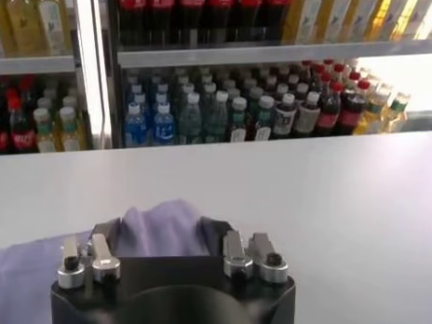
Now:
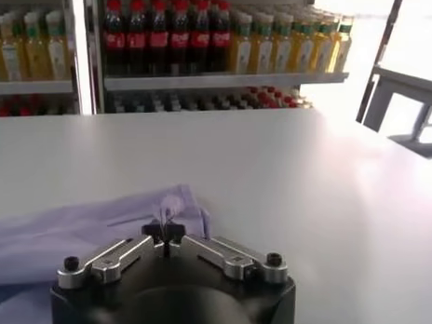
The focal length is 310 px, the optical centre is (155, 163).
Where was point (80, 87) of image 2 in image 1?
[86, 69]
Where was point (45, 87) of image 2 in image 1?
[37, 65]
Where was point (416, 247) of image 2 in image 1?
out of view
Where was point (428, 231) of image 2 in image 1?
out of view
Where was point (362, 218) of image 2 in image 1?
out of view
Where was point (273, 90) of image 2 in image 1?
[331, 61]
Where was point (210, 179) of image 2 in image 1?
out of view
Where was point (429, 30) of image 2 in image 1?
out of view
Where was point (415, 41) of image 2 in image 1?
out of view
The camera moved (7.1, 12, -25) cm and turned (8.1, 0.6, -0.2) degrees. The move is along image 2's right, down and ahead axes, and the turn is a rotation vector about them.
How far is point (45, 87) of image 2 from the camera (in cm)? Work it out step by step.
Same point in image 1: (37, 65)
Lens distortion: small
Without the rotation = (37, 65) rotated by (-8.1, -0.6, 0.2) degrees = (38, 111)
Shift in y = 111 - 87 = 24 px
Pixels from centre = 111 - 163 = -52 px
Depth = (focal length * move down - pixels from centre * move ahead) / shift = (310 * 12 - (-52) * (-25)) / 24 = (3720 - 1300) / 24 = 2420 / 24 = 100.8 cm
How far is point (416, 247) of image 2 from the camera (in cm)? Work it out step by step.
Same point in image 1: out of view, so can't triangulate
Estimated depth ~ 27.4 cm
